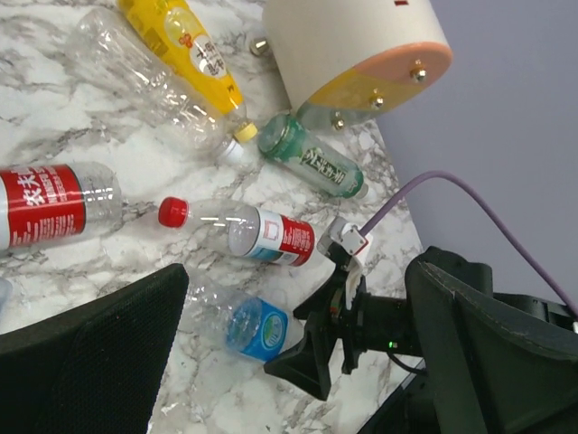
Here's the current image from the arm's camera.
Compared to the spot at pixel (6, 234), how much farther from the lens is the spot at pixel (373, 187)? Answer: About 0.465 metres
please estimate depth for the spot at pixel (229, 137) Answer: About 0.544 metres
Between the spot at pixel (373, 187) and the spot at pixel (554, 243), what's the distance? Answer: About 0.355 metres
How far back from the lens is the spot at pixel (294, 202)? Answer: About 0.603 metres
closer one? the spot at pixel (441, 415) / the spot at pixel (554, 243) Answer: The spot at pixel (441, 415)
